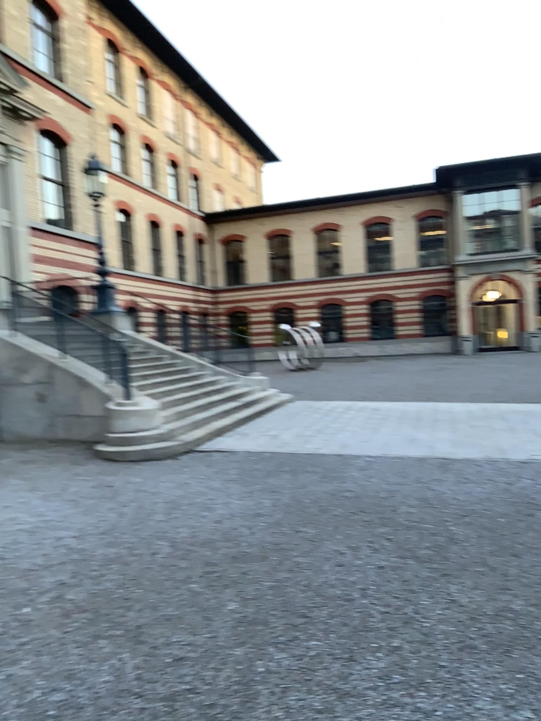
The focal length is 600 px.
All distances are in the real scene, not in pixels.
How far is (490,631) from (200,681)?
1.52 metres

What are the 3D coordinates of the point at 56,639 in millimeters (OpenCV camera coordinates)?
(-1126, 1517, 3182)

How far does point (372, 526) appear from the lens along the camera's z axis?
4.88 m

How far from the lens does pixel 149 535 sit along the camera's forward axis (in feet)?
15.8

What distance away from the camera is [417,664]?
112 inches

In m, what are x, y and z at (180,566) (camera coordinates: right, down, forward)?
(-0.62, 1.48, 4.16)

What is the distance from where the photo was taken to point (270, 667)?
2.88 metres

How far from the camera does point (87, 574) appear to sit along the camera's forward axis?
407 cm

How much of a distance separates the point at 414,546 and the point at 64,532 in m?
2.79

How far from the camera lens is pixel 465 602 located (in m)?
3.48

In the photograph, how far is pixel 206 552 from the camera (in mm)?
4422

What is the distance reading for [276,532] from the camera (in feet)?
15.8

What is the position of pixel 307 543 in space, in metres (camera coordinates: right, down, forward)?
(0.29, 1.44, 4.55)

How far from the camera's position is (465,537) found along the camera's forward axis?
4.54 metres
